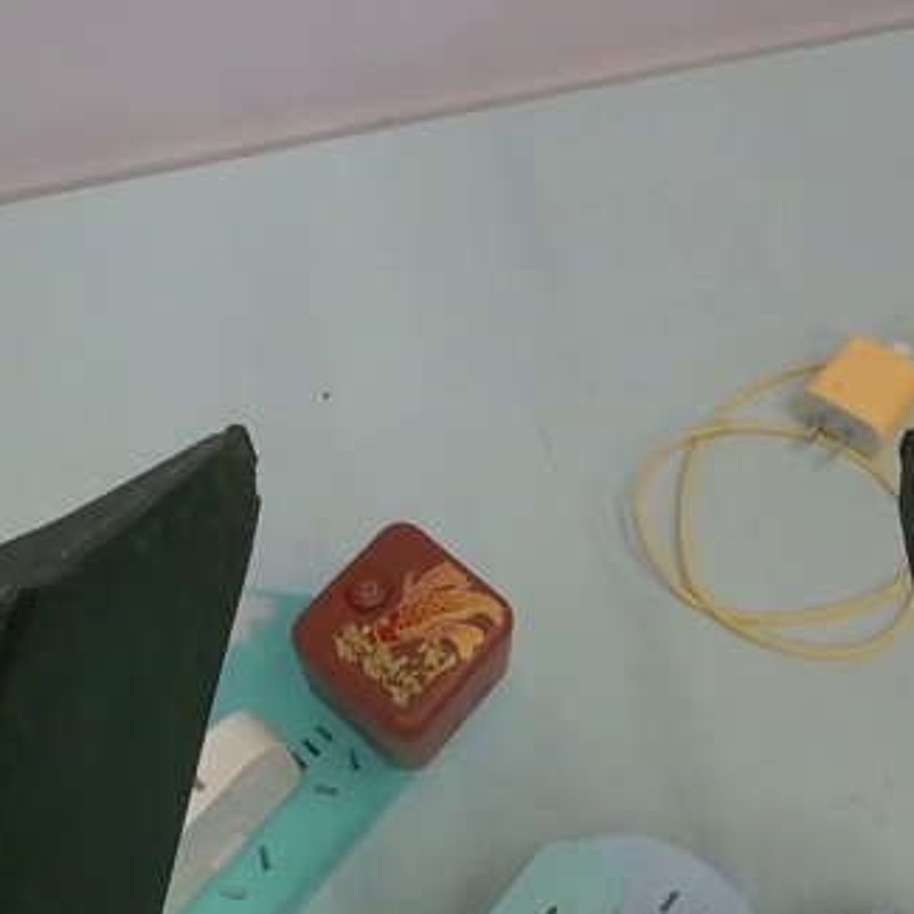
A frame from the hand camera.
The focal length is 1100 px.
1. Drag the teal strip horizontally toward the nearest side edge of the frame. Which of its sides is at the back, right or left?
Right
2. Should a person facing the camera turn left to look at the teal strip?
No
3. As the wrist camera sees it, which direction, right or left, takes the gripper away from contact with the red cube seen at (403, 642)?
Right
